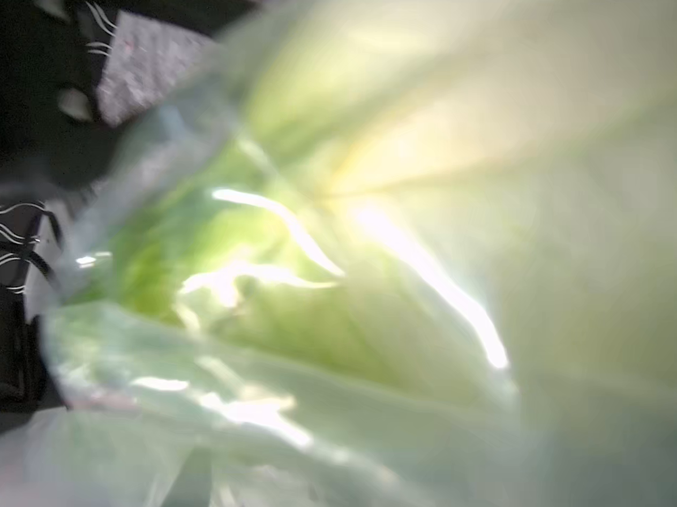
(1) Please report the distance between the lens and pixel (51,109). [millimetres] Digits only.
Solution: 78
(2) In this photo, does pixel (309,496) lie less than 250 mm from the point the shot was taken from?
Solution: yes
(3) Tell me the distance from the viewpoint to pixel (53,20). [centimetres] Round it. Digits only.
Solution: 8
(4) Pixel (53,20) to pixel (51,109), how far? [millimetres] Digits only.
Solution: 20
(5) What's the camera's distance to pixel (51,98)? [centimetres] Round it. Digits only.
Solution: 8
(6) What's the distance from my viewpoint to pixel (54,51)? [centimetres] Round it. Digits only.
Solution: 8
